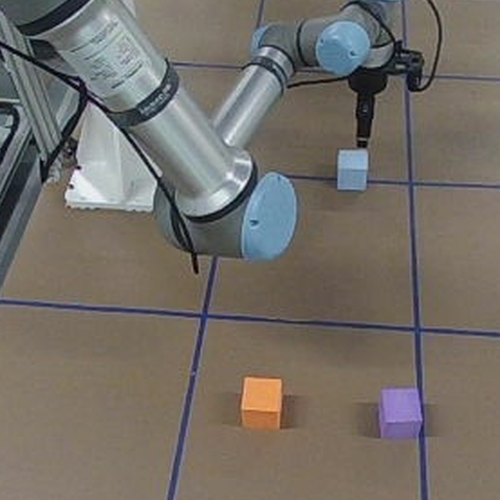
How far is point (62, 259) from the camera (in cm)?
133.2
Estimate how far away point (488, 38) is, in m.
1.792
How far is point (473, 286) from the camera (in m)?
1.294
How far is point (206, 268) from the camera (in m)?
1.316
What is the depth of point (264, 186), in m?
0.845
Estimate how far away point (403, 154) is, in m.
1.510
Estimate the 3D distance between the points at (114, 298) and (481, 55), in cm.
116.5
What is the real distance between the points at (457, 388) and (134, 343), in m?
0.582
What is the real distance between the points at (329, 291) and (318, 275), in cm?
4.5
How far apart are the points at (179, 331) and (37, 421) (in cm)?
29.0
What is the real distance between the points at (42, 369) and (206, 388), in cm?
29.8
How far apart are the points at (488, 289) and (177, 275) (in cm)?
60.4
